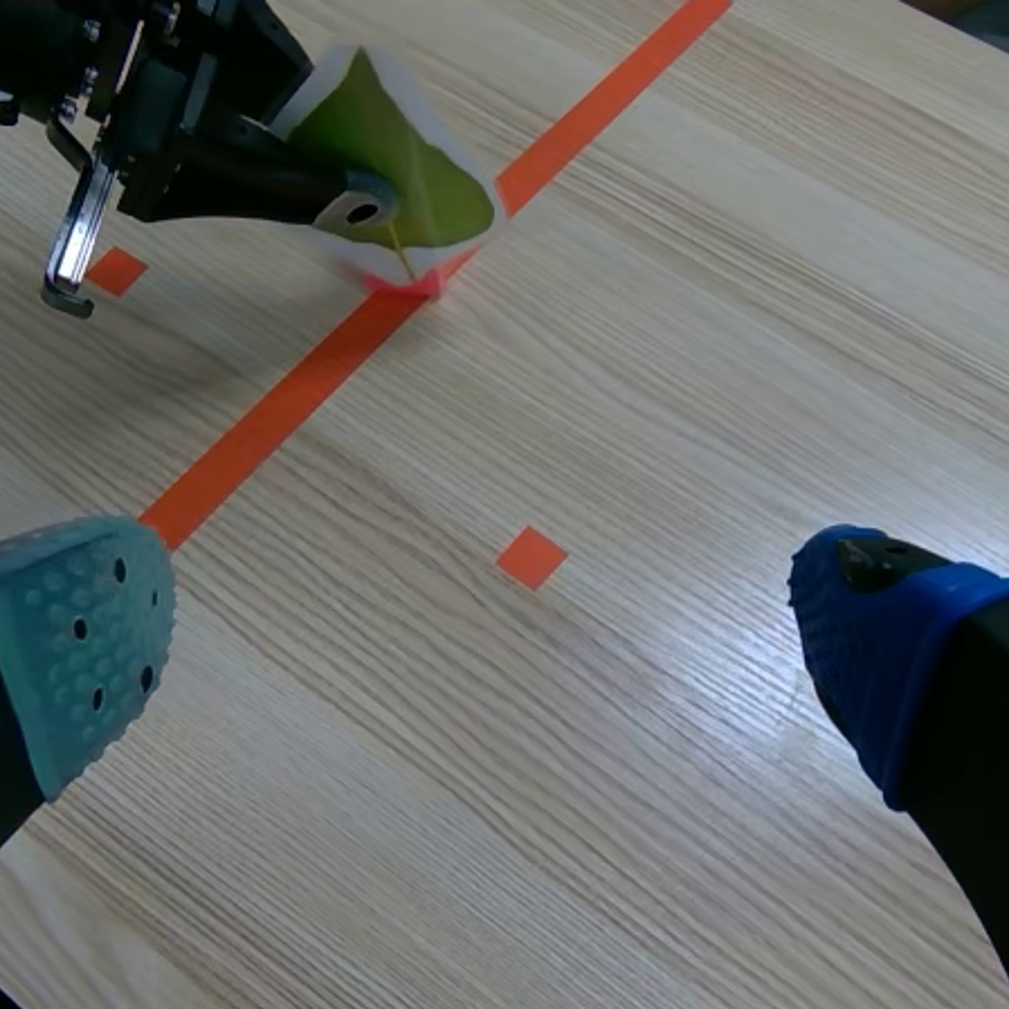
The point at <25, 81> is 0.121 meters above the work surface.
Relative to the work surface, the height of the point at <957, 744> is 0.217 meters.
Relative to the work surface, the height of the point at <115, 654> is 0.198 meters.
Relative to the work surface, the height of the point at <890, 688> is 0.211 meters.
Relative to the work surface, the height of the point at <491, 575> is 0.000 meters.
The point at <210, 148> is 0.107 meters above the work surface.
